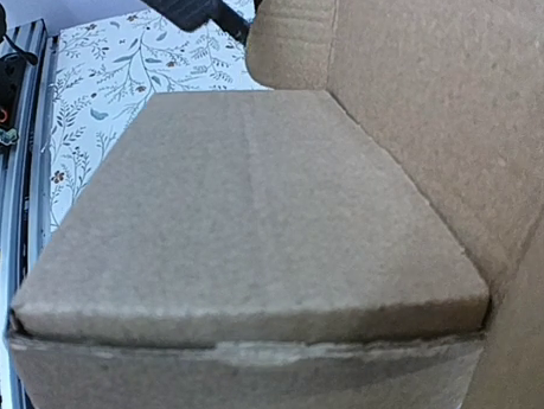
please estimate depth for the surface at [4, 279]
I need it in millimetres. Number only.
286
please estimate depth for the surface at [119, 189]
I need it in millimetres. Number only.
60
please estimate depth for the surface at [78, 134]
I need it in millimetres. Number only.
388
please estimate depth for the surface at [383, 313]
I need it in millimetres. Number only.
40
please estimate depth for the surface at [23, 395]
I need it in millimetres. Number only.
237
